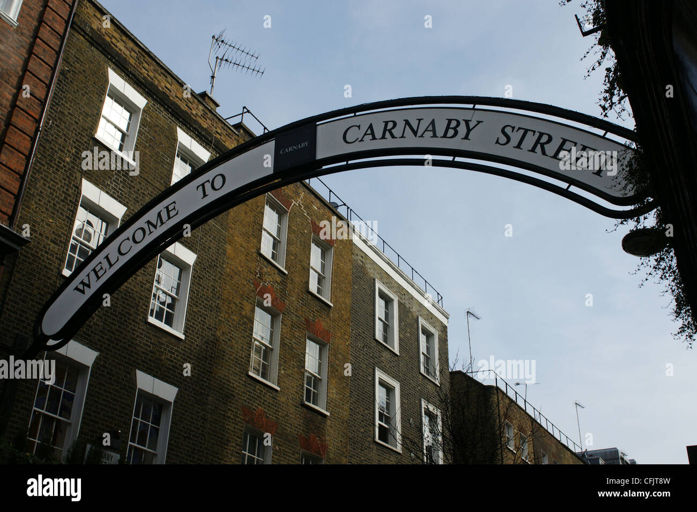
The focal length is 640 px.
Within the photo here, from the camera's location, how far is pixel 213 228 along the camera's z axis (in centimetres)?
1723

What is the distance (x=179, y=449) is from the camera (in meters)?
14.4

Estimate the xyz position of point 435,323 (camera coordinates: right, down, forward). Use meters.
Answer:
(3.92, 3.05, 28.80)

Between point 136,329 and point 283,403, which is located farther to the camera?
point 283,403

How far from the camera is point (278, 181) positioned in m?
8.98

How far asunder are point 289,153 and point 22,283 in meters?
6.61

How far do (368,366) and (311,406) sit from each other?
4.16 metres

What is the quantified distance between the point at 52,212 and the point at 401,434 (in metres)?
13.8

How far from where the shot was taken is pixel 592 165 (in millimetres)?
6711

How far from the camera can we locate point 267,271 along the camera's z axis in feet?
62.4

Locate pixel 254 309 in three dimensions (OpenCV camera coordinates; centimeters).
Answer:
(-265, 150, 1806)

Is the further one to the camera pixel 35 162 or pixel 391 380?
pixel 391 380

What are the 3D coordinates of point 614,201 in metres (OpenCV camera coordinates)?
(2.66, -0.54, 6.41)

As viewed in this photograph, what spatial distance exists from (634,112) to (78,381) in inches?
450

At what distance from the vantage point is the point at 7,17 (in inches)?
512

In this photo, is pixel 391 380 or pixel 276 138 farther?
pixel 391 380

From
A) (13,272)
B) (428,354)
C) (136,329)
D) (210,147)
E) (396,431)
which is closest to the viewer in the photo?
(13,272)

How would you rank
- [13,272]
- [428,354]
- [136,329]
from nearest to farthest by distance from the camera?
1. [13,272]
2. [136,329]
3. [428,354]

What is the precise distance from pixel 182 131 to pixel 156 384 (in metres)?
6.87

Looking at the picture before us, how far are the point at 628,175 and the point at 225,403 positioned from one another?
12233 mm

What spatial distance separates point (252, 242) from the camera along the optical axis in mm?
18672

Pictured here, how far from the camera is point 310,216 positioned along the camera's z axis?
2200cm

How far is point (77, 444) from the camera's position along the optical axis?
11008mm
